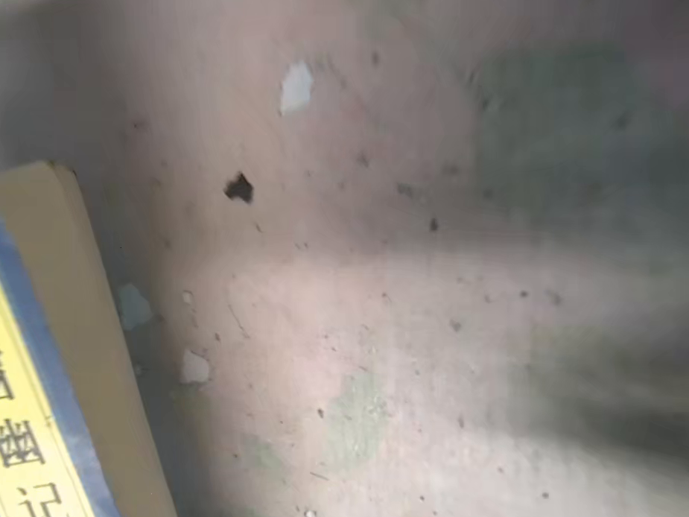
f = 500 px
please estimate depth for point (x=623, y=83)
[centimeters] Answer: 11.2 cm.
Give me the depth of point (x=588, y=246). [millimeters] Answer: 117 mm.
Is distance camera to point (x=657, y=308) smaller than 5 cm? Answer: No.
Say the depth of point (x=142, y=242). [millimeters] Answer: 176 mm.
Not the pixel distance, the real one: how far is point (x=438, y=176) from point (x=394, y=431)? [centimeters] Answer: 6.4 cm.
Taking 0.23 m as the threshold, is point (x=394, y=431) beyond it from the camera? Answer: No.
